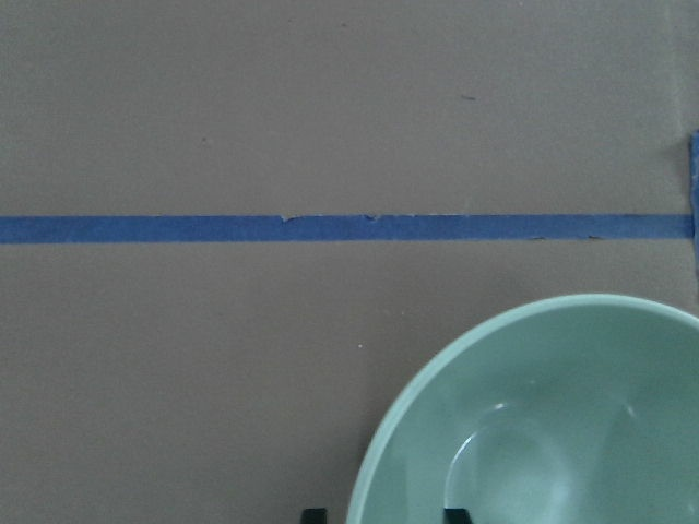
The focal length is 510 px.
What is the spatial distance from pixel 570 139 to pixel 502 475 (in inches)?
5.02

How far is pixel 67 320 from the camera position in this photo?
170 mm

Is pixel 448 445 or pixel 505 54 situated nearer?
pixel 448 445

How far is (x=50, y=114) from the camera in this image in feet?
0.586

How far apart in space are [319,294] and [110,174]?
0.084m

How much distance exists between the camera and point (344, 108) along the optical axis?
0.621 feet

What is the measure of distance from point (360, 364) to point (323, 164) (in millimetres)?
73

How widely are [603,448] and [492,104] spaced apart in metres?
0.132

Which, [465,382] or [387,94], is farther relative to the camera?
[387,94]

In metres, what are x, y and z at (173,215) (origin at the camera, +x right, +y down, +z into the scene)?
(-0.062, -0.017, 0.178)

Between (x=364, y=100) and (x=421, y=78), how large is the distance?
0.079ft

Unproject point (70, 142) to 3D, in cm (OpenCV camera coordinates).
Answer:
(-9.8, -4.3, 17.8)

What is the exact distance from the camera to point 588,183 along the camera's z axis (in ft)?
0.639

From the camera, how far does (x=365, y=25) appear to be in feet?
0.638

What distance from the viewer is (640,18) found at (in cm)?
20.7

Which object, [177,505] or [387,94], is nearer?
[177,505]

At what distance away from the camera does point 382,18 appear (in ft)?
0.642

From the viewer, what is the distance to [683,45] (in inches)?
8.17

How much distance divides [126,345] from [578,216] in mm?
169

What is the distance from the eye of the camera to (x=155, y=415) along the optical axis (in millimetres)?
169

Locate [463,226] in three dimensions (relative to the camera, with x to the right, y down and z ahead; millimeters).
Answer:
(42, -14, 188)
